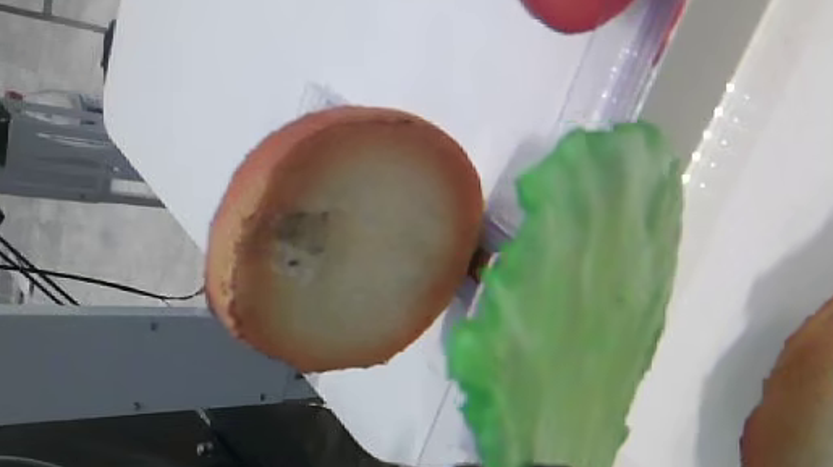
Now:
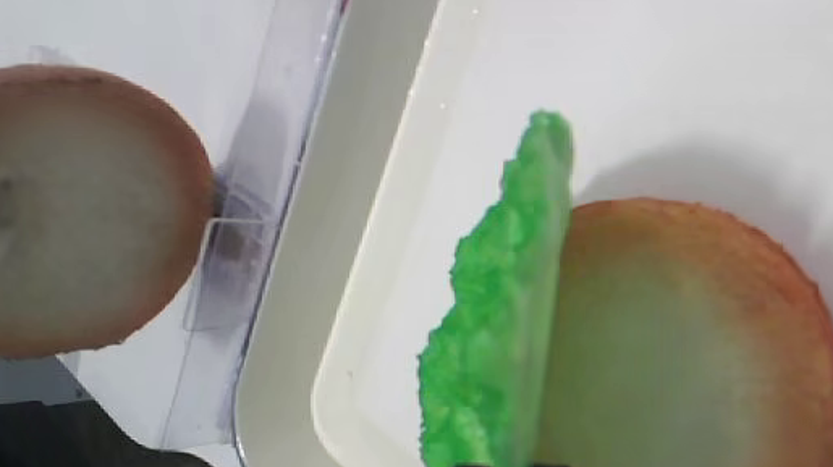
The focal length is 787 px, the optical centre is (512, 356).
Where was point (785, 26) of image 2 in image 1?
out of view
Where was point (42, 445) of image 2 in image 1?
[275, 448]
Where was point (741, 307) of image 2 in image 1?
out of view
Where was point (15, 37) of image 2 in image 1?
[287, 74]
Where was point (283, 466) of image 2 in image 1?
out of view
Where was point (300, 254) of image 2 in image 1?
hidden
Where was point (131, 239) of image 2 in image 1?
[410, 268]
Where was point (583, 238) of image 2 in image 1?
out of view
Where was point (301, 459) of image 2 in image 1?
out of view
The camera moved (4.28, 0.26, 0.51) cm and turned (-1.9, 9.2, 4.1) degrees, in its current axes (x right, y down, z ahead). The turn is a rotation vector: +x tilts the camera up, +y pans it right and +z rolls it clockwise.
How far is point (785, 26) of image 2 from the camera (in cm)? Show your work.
Match in image 1: out of view, so can't triangulate
Estimated depth ≈ 17.0 cm
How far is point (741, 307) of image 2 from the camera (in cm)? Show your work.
Match in image 1: out of view, so can't triangulate
Estimated depth ≈ 16.3 cm
